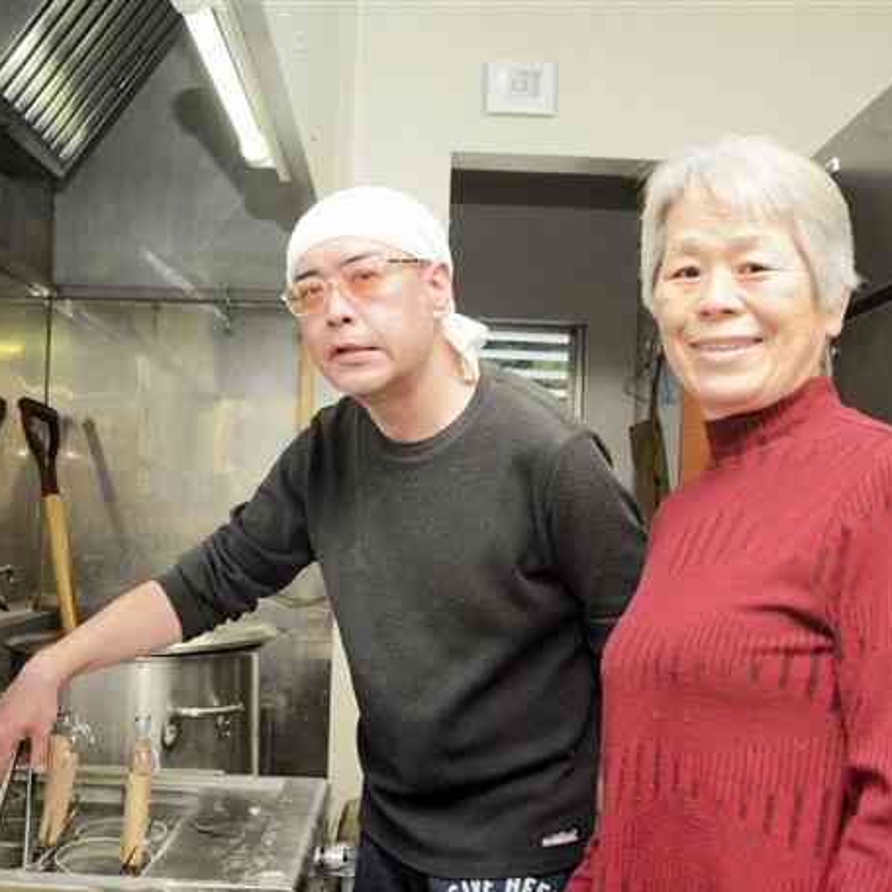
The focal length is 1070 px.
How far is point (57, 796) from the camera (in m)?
1.28
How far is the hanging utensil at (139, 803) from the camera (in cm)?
127.0
